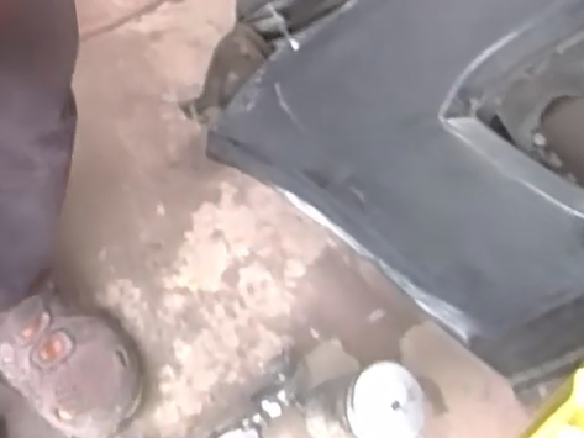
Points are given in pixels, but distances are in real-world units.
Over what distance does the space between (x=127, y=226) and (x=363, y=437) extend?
41.0cm

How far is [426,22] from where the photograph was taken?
81.2 centimetres

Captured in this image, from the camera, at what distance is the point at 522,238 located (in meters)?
0.786

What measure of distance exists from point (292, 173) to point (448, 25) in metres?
0.226

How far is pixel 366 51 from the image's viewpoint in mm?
841

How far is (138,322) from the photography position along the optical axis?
962 millimetres

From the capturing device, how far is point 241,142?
957mm

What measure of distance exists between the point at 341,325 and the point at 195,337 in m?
0.160

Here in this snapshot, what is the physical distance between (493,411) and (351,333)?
17.2 cm

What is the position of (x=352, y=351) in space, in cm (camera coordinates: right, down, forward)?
(6.7, 14.3, 94.7)

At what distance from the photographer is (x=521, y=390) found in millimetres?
919

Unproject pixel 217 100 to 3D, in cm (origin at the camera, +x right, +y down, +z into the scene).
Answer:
(-8.7, -14.1, 103.9)

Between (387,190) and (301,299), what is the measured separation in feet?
0.652

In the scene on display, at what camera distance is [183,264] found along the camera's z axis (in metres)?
1.003

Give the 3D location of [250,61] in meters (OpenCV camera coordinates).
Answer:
(-0.050, -0.192, 1.063)

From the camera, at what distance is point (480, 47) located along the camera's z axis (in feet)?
2.608

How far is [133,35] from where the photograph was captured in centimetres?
119.5

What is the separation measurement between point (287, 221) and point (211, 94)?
17.9 cm
